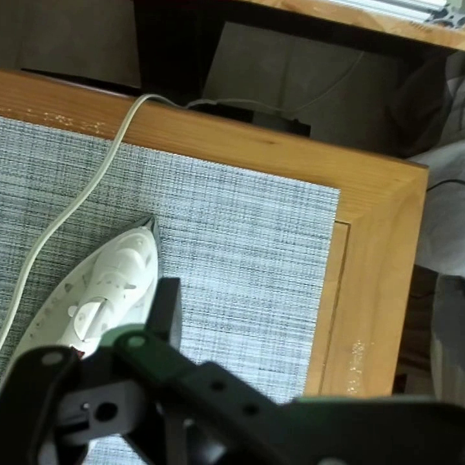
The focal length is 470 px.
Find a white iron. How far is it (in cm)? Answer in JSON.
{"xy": [101, 298], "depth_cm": 38.1}
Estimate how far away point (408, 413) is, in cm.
9.4
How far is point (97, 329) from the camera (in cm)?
36.3
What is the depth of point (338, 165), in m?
0.521
